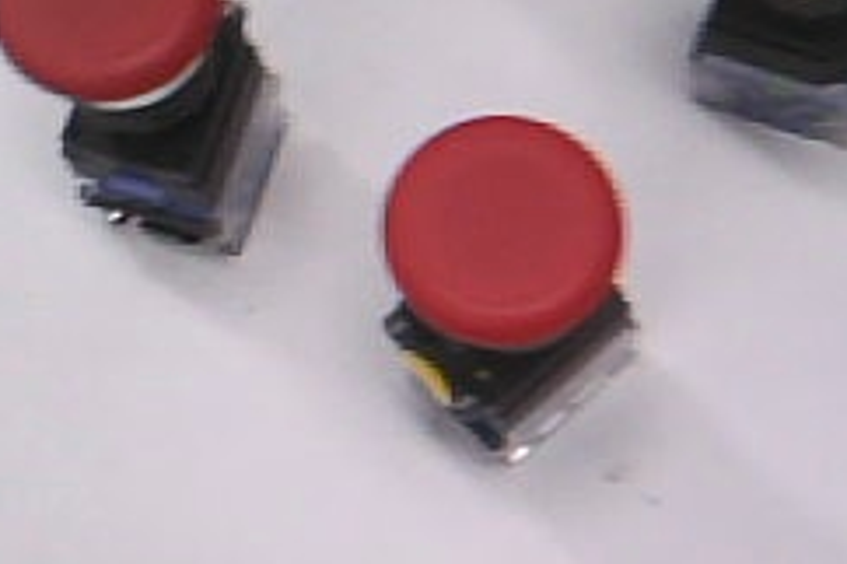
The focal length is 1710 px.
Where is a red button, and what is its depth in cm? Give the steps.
Location: (502, 225)
Edge pixels: (386, 232), (621, 232)
Span in pixels = 621 - 386 = 235 px
Actual span ≈ 3.6 cm
Distance = focal length × actual span / span in pixels = 1710 × 3.6 / 235 = 26.2 cm
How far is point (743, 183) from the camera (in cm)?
34.5
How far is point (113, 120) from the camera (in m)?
0.294
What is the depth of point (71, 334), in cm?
33.8
